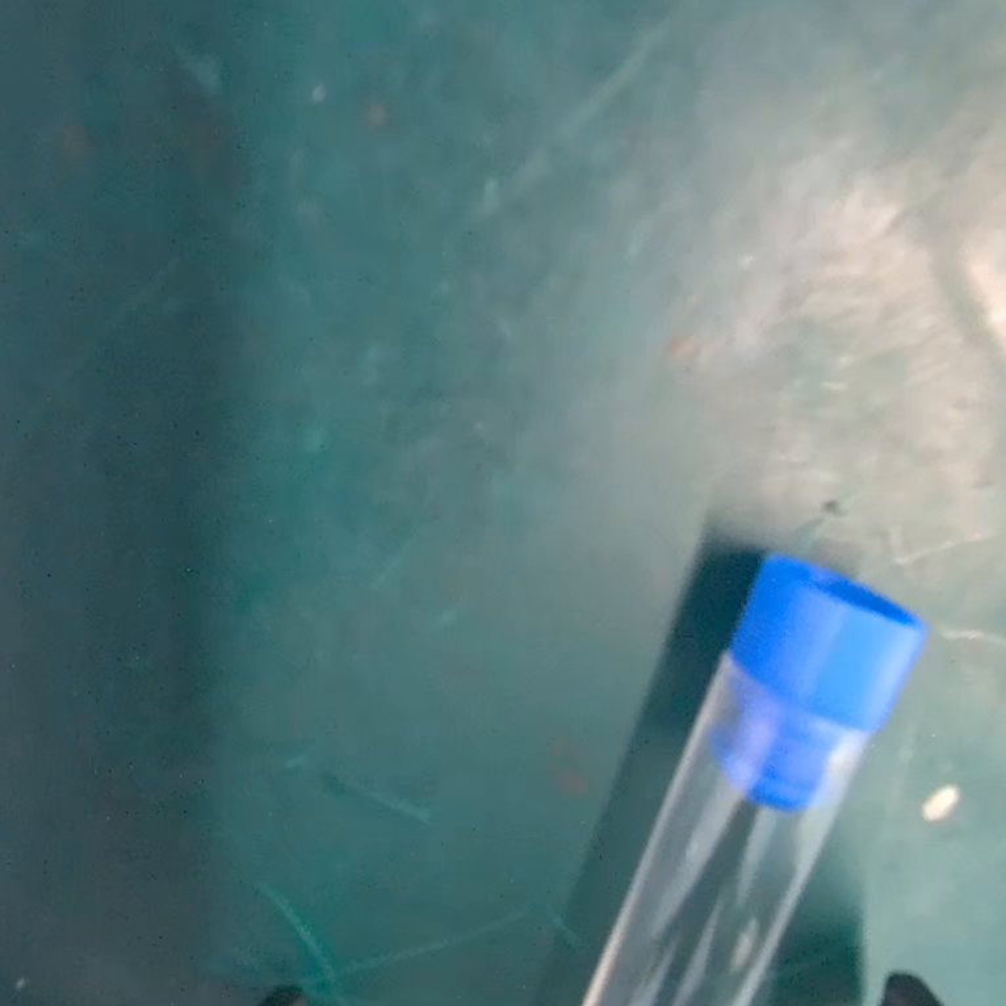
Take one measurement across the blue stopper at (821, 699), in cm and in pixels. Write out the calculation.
Actual span ≈ 1.6 cm
Endpoints: (731, 656), (879, 727)
Span in the image = √((879 − 731)² + (727 − 656)²) = 164 px
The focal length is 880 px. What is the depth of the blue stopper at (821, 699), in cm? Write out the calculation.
Distance = focal length × actual span ÷ span in the image = 880 × 1.6 ÷ 164 = 8.6 cm
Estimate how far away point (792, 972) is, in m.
0.102
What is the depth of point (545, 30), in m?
0.080
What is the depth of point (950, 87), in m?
0.083
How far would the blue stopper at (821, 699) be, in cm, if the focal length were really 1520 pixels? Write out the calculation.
Distance = focal length × actual span ÷ span in the image = 1520 × 1.6 ÷ 164 = 14.8 cm
